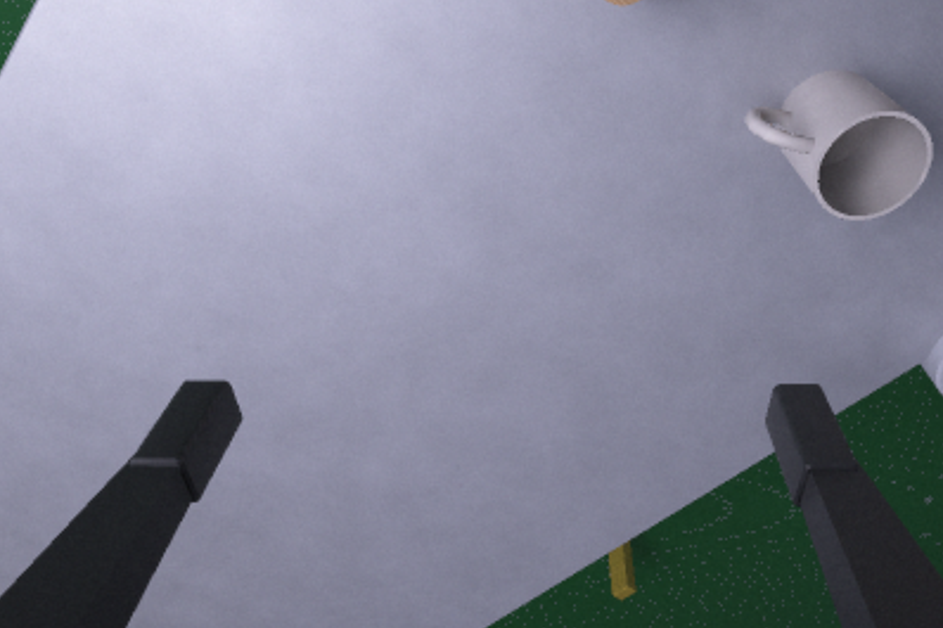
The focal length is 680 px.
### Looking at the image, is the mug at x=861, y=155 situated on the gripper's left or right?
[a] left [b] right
b

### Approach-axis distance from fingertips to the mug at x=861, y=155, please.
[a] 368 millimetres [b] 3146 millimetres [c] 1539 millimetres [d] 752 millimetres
a

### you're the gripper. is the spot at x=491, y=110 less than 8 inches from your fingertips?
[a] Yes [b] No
b

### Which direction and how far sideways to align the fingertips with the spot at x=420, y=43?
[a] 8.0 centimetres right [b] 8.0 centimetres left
b

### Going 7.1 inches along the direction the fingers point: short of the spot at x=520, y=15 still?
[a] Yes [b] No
a

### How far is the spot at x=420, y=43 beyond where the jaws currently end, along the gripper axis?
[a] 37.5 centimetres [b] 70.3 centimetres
a

